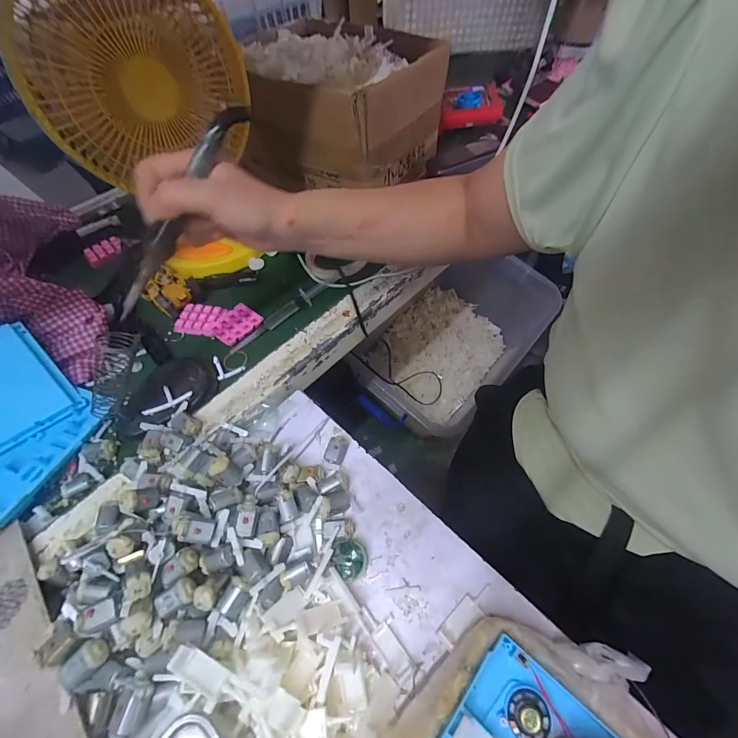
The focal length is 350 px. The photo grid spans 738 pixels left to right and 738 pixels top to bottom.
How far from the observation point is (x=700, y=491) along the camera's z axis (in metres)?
0.212

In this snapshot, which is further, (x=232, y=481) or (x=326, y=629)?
(x=232, y=481)

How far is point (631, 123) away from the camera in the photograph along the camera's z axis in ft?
0.604

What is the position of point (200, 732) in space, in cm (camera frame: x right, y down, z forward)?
(-11.4, 24.9, 24.0)

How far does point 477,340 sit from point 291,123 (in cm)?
75.5

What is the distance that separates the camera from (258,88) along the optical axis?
484 millimetres

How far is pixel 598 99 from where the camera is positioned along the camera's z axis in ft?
0.646

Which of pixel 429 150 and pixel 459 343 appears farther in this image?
pixel 459 343

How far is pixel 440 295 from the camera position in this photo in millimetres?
1078

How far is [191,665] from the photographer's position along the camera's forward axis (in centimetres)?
25.5

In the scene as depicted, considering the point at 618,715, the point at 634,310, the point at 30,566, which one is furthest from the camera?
the point at 30,566

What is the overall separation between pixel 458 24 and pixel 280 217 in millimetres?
1131

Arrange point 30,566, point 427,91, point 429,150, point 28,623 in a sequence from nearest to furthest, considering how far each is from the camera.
point 28,623 → point 30,566 → point 427,91 → point 429,150

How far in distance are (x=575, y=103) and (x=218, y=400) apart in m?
0.414

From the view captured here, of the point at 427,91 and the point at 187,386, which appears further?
the point at 427,91

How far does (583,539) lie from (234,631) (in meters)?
0.335

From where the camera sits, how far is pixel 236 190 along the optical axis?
0.289 metres

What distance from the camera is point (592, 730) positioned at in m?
0.221

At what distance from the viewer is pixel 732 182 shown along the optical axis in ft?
0.498

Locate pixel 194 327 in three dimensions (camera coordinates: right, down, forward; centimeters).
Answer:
(-23.7, -5.6, 48.6)

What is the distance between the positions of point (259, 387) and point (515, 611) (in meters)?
0.339

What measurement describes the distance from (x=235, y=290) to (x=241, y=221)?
244mm

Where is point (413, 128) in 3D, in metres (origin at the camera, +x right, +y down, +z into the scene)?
(0.074, -0.389, 0.564)
